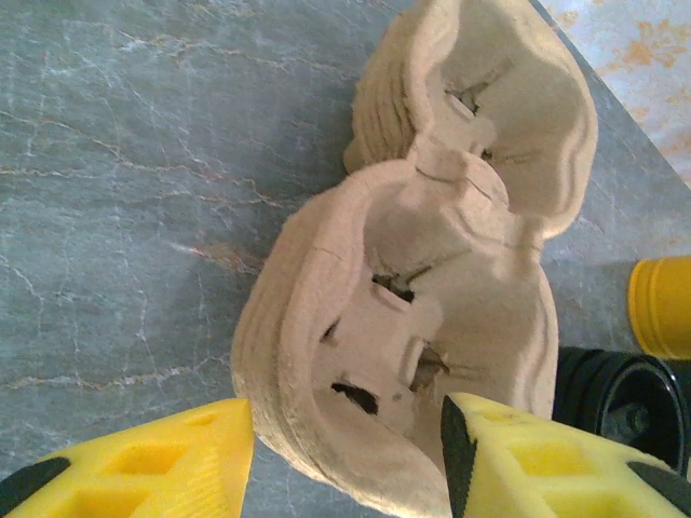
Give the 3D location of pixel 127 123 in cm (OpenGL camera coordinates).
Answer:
(-8.4, 5.4, -16.6)

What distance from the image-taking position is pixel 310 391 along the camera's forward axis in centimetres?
10.8

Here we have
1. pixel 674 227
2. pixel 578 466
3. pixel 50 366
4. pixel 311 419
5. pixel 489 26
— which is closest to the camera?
pixel 578 466

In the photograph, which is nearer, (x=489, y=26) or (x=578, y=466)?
(x=578, y=466)

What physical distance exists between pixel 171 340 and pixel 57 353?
0.123ft

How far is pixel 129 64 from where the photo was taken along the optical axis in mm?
169

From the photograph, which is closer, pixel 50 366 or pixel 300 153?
pixel 50 366

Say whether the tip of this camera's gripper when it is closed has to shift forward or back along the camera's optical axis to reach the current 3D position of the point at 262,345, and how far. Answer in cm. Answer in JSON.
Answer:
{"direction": "forward", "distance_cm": 2.5}

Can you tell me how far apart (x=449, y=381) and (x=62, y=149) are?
16.9 centimetres

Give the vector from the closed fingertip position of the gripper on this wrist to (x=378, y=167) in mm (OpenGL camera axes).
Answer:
(11, 64, -40)

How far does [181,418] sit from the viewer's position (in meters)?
0.079

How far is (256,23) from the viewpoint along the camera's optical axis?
202 mm

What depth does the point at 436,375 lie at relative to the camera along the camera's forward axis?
0.561ft

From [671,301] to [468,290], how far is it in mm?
282

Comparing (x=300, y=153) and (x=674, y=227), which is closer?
(x=300, y=153)

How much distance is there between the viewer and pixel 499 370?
15.6 cm

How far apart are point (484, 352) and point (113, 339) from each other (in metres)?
0.140

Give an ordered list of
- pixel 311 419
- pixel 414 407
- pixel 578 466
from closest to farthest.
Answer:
pixel 578 466 → pixel 311 419 → pixel 414 407

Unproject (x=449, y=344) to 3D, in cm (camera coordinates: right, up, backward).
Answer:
(4.6, -3.5, -17.7)

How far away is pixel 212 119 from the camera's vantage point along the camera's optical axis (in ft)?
0.607

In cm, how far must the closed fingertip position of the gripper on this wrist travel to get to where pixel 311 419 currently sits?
1.6

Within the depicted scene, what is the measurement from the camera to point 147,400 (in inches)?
6.27

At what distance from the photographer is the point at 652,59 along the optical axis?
1.293 feet

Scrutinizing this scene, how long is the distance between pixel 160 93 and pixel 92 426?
0.131m

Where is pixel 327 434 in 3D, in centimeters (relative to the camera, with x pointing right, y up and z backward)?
(-0.3, -4.4, -10.8)

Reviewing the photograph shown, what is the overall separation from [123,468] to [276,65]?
0.188 metres

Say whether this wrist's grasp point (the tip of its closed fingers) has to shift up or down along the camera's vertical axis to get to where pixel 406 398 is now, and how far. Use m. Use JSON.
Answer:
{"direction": "down", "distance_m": 0.021}
